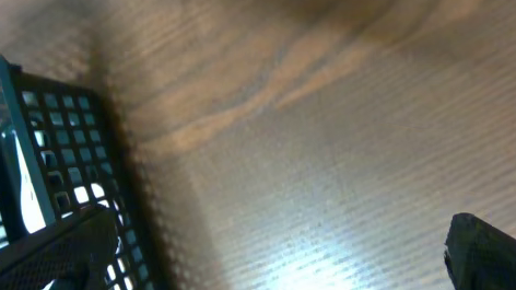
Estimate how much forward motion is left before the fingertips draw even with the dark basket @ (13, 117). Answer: about 9.1 centimeters
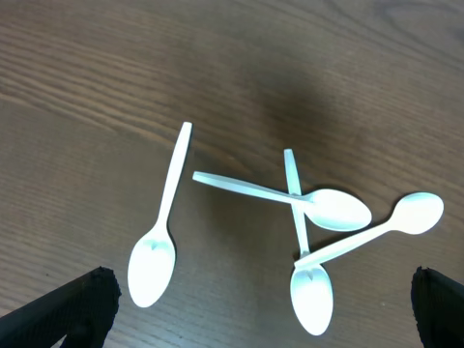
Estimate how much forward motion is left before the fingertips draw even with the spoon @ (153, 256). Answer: about 13.6 centimeters
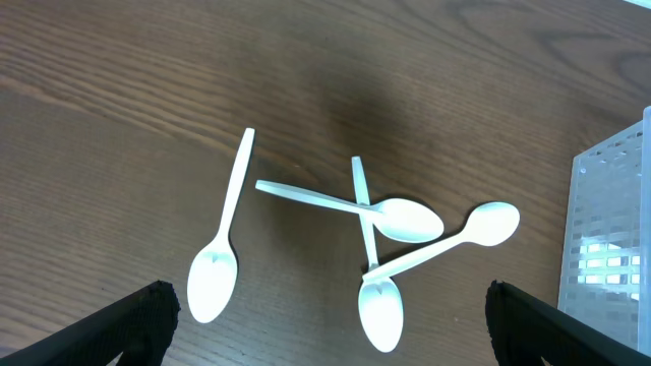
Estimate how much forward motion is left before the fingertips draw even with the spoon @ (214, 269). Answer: about 13.7 centimeters
